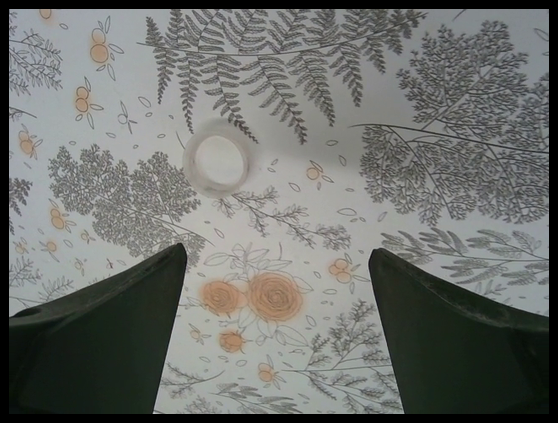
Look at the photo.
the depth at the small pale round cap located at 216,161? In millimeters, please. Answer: 215 millimetres
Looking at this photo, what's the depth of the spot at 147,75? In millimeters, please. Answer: 208 millimetres
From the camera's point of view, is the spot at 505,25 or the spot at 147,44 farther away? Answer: the spot at 147,44
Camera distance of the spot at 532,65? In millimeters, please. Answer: 164 millimetres
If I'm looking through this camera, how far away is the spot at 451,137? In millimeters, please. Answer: 181 millimetres
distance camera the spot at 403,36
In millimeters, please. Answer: 172 millimetres
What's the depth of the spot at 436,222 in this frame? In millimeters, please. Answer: 196 millimetres
